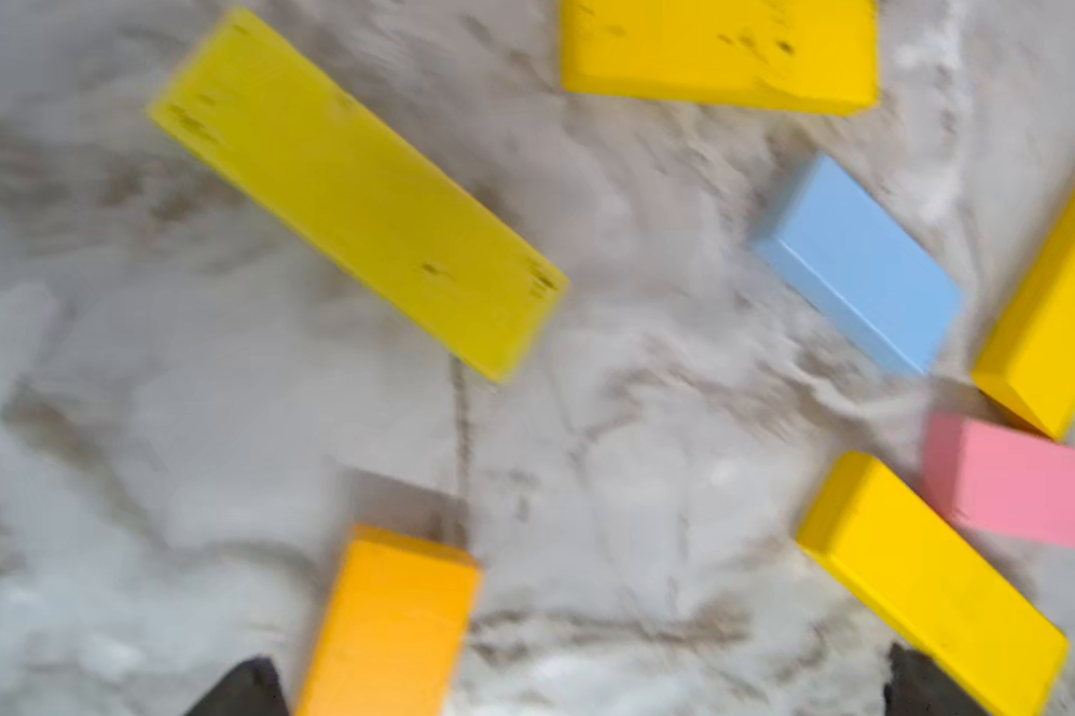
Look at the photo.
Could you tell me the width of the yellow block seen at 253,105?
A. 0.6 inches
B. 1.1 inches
B
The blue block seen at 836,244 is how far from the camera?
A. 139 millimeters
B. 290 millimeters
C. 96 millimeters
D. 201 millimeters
D
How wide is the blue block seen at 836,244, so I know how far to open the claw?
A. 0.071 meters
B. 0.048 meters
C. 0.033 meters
C
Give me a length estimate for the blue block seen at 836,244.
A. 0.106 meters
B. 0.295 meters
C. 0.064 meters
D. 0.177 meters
C
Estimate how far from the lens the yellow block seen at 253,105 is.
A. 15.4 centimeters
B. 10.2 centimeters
A
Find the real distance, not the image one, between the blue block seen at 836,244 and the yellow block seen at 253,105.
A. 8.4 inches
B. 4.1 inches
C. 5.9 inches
C
